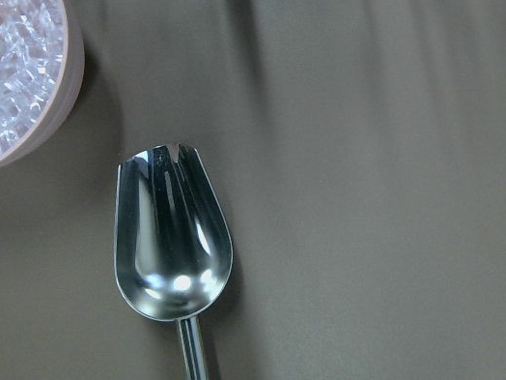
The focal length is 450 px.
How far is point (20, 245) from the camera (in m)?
0.405
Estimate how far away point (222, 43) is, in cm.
41.1
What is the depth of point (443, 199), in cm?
39.7
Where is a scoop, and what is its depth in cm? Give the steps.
Pixel: (173, 240)
Opposite edges: (114, 262), (233, 262)
Size in the image = 233 − 114 = 119 px
Actual size ≈ 9.8 cm
Depth = focal length × actual size / size in the image = 450 × 9.8 / 119 = 37.1 cm
